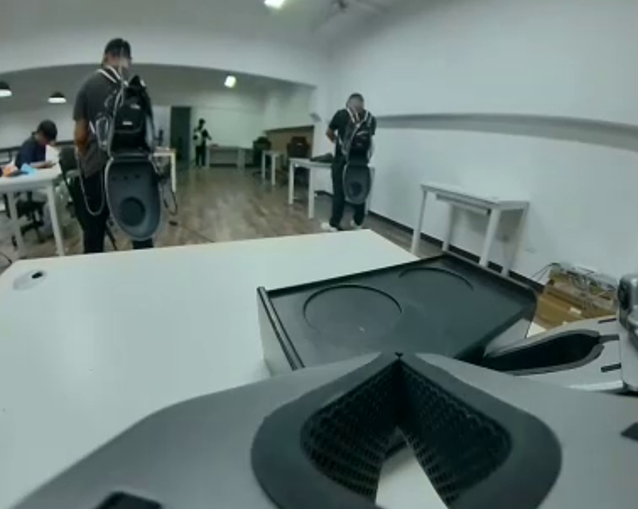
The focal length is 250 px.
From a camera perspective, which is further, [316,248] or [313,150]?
[313,150]

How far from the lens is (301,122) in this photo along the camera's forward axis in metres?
5.037

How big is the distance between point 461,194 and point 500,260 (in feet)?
2.721

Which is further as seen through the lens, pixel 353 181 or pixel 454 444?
pixel 353 181

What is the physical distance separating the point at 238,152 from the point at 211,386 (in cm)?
620.1

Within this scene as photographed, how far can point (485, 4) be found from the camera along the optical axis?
1.389 meters

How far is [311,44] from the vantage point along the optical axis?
3751mm

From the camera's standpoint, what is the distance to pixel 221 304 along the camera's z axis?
341mm

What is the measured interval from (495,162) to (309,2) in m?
3.532

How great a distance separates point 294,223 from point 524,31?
3.133m

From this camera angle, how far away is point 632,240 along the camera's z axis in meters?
0.899

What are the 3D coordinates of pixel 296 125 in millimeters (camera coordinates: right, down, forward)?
(-580, -2690, 5122)

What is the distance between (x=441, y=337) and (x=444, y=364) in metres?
0.097

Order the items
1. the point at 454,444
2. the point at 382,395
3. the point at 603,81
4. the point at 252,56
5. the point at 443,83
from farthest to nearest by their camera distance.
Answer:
the point at 252,56 > the point at 443,83 > the point at 603,81 > the point at 382,395 > the point at 454,444

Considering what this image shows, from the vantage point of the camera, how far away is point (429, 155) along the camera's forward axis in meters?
2.480

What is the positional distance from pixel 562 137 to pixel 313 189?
291.3cm

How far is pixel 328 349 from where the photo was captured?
0.170 metres

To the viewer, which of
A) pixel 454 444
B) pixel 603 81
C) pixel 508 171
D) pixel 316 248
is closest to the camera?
pixel 454 444

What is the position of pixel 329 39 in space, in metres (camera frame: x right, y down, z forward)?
(-0.037, -3.865, 3.794)

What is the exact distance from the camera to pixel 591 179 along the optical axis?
1097 mm

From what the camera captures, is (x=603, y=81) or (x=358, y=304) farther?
(x=603, y=81)

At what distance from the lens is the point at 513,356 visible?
0.146 meters

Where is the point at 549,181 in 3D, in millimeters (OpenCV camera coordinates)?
(1754, -562, 1399)
